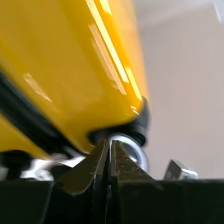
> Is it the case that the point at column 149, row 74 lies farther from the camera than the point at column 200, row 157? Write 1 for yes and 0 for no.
1
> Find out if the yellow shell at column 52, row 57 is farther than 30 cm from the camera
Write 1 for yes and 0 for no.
0
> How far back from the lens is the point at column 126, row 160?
10.0 cm
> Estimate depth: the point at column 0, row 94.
18.9 cm
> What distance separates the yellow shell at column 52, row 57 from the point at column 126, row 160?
10.8 cm
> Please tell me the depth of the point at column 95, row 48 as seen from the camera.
16.4 cm
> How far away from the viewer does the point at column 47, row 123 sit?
21.9 cm
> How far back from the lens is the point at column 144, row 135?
22.5 cm
